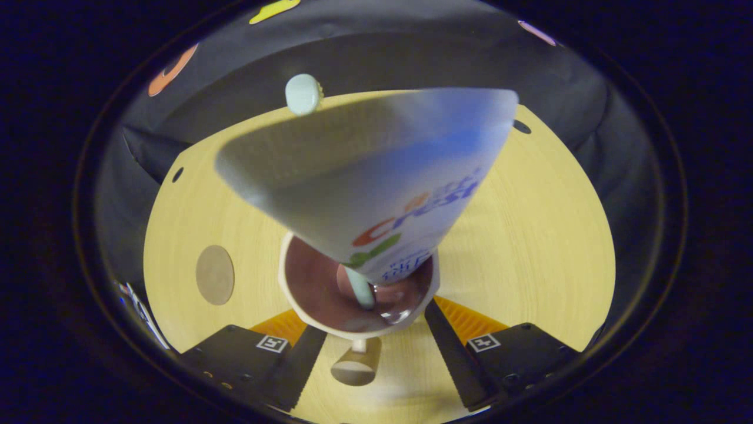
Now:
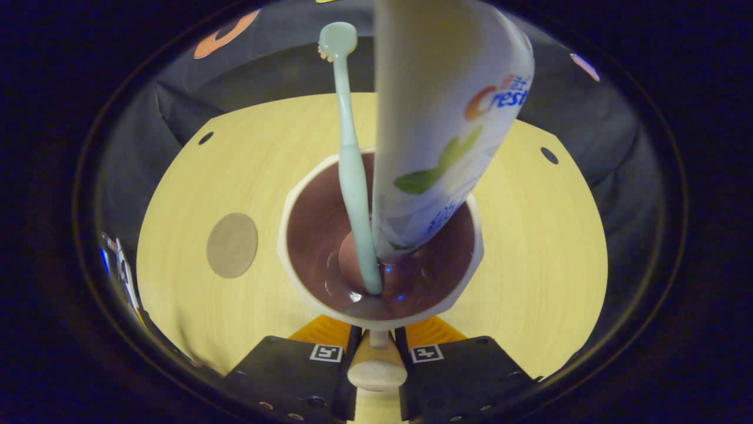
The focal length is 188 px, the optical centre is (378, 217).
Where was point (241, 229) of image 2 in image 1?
[219, 260]
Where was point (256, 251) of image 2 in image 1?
[235, 278]
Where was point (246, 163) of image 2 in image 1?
[213, 195]
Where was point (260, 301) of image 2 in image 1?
[248, 323]
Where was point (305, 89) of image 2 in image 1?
[258, 111]
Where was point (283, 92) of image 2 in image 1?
[239, 117]
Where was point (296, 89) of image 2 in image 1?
[249, 112]
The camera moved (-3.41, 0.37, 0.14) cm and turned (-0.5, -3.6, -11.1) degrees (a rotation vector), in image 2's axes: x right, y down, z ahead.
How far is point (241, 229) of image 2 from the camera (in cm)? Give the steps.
Match in image 1: (219, 260)
Lens distortion: too large to triangulate
Estimated depth ~ 17.4 cm
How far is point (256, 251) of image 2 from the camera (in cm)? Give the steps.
Match in image 1: (235, 278)
Lens distortion: too large to triangulate
Estimated depth ~ 16.3 cm
